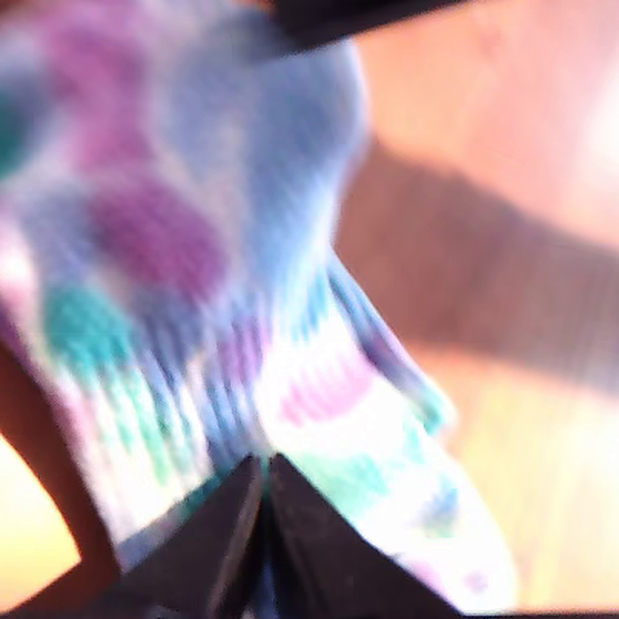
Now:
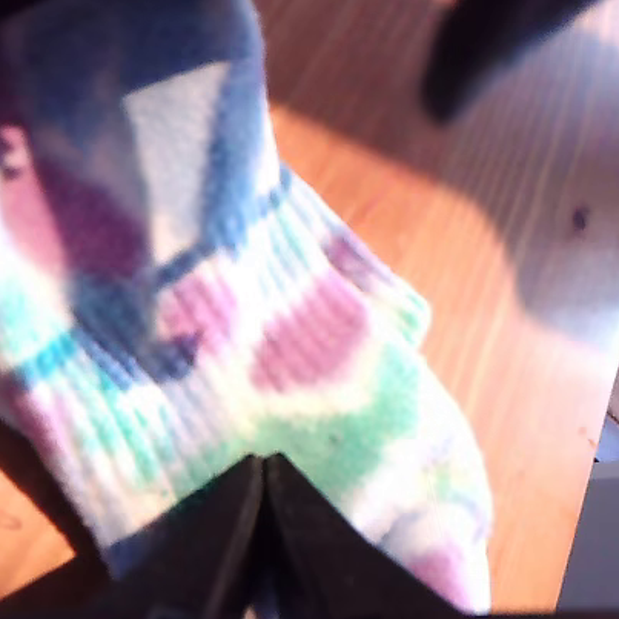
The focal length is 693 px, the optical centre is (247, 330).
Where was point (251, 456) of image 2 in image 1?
moved
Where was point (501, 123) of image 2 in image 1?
[568, 258]
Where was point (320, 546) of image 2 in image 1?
on the gripper
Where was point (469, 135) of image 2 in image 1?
[541, 270]
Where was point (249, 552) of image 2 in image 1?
on the gripper
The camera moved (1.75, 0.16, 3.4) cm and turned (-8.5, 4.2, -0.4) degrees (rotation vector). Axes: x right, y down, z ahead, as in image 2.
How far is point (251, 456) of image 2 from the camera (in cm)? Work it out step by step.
Same point in image 1: it moved, so can't triangulate
Depth by eye ≈ 12.9 cm
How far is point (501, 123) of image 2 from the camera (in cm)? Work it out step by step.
Same point in image 1: (568, 258)
Lens distortion: small
Corrected for the turn = (568, 258) rotated by (8.5, -4.2, 0.4) degrees = (516, 158)
Parallax in y = 158 − 123 = 35 px
Pixels from centre = 158 − 330 = -172 px
Depth = (focal length × move down − pixels from centre × move ahead) ÷ parallax = (693 × 0.16 − (-172) × 3.4) ÷ 35 = (110.88 − (-584.8)) ÷ 35 = 695.68 ÷ 35 = 19.9 cm
